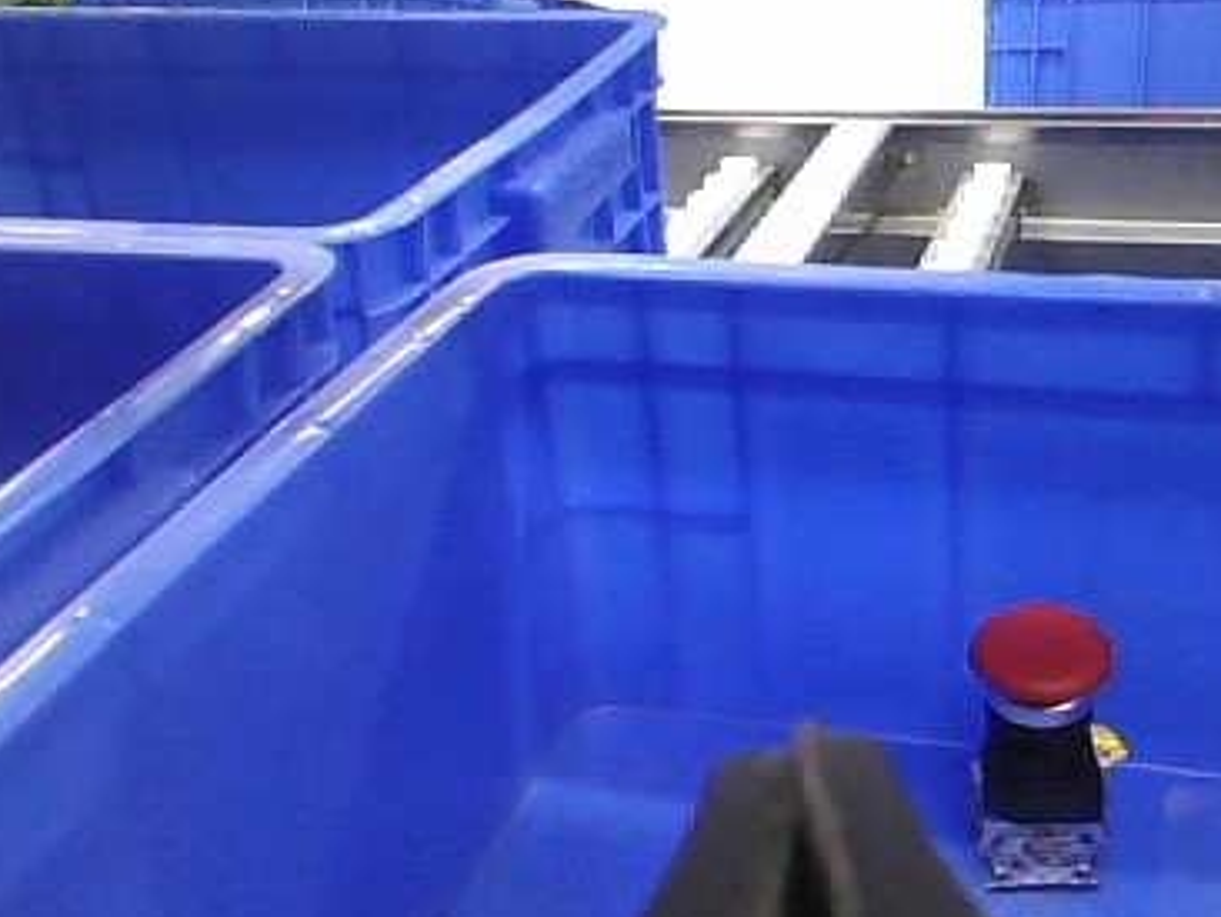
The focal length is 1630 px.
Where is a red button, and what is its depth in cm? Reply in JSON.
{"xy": [1039, 655], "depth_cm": 42.3}
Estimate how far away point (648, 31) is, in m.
0.709
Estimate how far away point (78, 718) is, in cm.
30.2
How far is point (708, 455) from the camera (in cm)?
47.9
